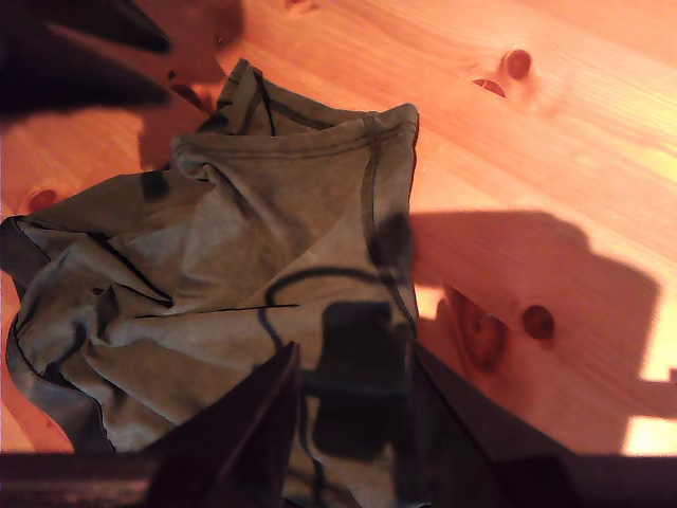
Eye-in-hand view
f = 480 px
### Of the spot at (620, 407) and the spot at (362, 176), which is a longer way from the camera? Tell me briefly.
The spot at (362, 176) is more distant.

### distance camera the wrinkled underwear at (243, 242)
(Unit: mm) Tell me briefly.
Estimated at 254 mm.

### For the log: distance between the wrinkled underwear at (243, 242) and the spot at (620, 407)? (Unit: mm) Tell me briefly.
I'd say 190 mm.

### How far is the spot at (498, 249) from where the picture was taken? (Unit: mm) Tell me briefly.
Close to 232 mm.

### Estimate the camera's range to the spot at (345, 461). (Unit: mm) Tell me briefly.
I'd say 217 mm.

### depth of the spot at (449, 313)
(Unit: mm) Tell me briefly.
About 234 mm.

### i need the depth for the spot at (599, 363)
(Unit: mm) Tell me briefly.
Somewhere near 208 mm.

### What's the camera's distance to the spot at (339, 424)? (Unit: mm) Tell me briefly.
Roughly 222 mm from the viewpoint.

